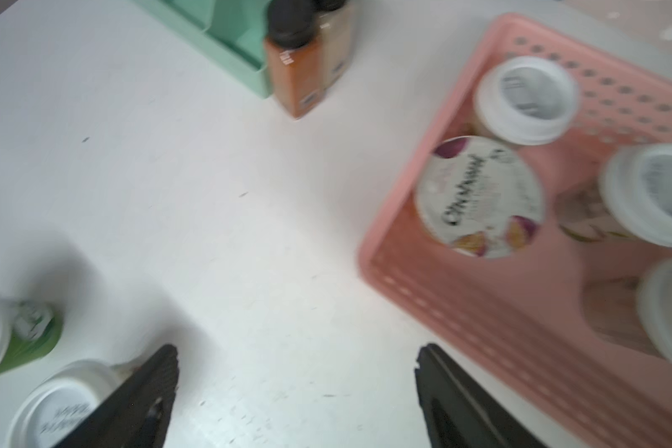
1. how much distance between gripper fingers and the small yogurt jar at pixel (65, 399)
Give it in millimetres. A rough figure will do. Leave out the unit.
190
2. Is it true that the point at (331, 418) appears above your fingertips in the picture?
no
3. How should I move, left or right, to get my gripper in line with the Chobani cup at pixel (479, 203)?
right
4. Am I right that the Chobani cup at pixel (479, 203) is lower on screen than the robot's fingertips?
no
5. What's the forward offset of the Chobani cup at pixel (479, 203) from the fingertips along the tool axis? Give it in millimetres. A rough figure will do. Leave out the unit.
136
